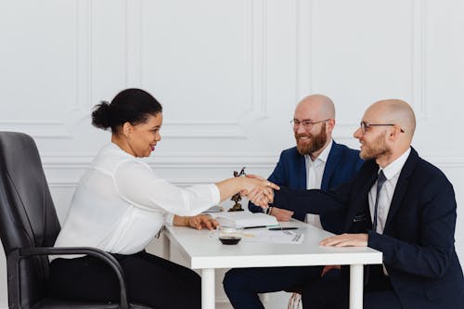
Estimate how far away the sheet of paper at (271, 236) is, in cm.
258.8
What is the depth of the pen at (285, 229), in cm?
287.3
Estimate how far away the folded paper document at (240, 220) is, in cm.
293.4
